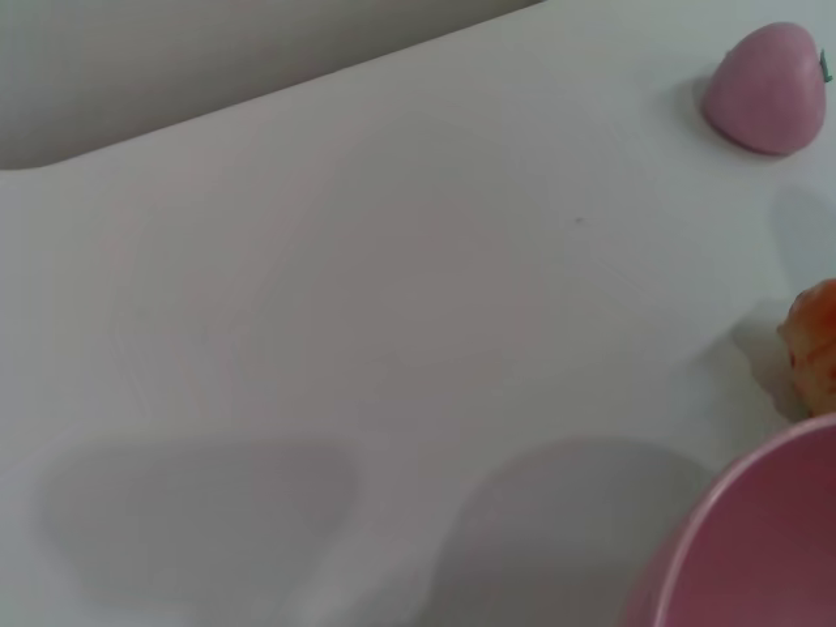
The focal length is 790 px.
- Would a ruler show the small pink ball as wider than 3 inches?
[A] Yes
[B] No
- B
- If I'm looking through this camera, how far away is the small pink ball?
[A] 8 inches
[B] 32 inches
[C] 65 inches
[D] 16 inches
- D
